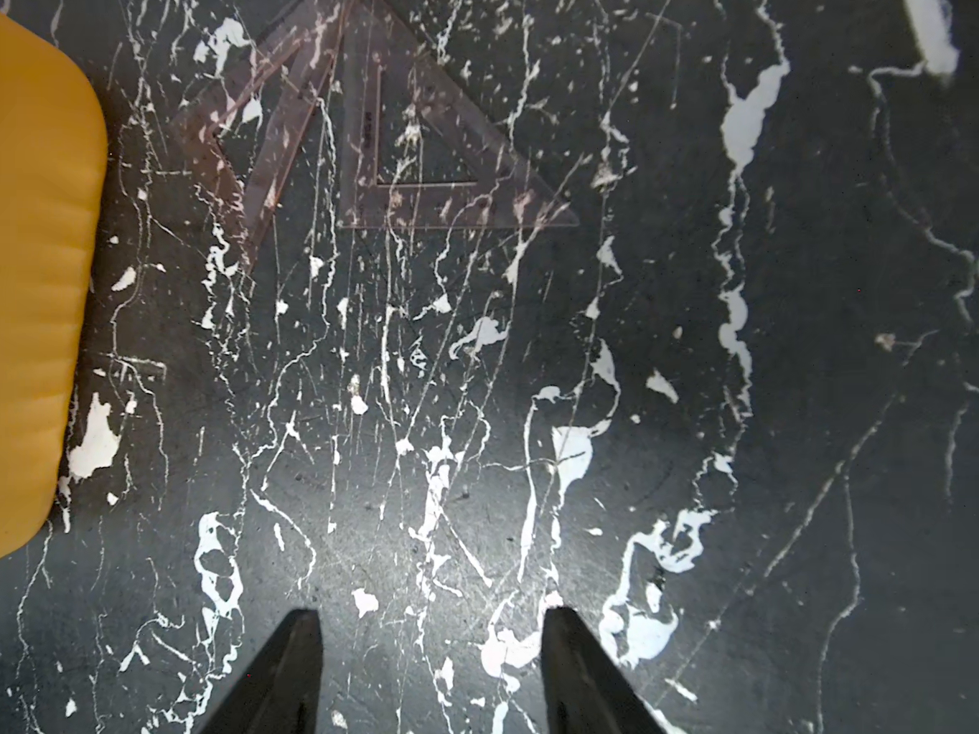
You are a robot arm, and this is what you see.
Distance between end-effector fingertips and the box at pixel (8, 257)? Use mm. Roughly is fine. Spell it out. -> two hundred two millimetres
